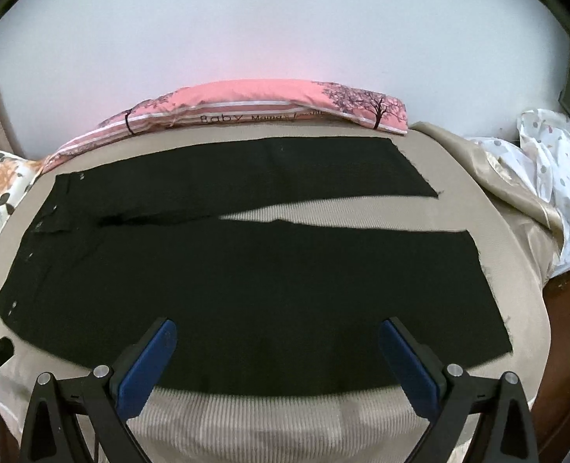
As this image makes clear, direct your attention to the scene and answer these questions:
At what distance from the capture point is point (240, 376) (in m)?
0.170

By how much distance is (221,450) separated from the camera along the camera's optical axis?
0.408ft

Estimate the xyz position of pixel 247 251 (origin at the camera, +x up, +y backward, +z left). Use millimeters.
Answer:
(-22, -261, 41)

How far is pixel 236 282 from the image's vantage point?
233 mm

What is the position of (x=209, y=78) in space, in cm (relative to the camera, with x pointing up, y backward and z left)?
(43.5, -55.3, 20.5)

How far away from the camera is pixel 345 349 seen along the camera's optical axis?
0.189 meters

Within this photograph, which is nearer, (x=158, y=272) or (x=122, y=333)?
(x=122, y=333)

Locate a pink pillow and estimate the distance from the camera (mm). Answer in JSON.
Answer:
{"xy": [263, 105], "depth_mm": 450}

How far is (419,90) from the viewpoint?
0.564 m

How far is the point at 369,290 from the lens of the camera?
0.755ft

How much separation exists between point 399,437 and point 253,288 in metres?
0.201

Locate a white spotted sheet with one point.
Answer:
[552,171]

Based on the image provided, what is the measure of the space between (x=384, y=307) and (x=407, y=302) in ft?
0.091

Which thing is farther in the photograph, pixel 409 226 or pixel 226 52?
pixel 226 52

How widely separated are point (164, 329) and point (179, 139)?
18.13 inches

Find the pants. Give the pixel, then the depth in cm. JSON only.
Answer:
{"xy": [239, 280], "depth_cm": 23.5}

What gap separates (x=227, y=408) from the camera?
15.0 cm

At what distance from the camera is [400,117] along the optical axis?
480 mm

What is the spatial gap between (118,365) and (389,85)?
792 mm

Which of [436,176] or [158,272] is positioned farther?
[436,176]
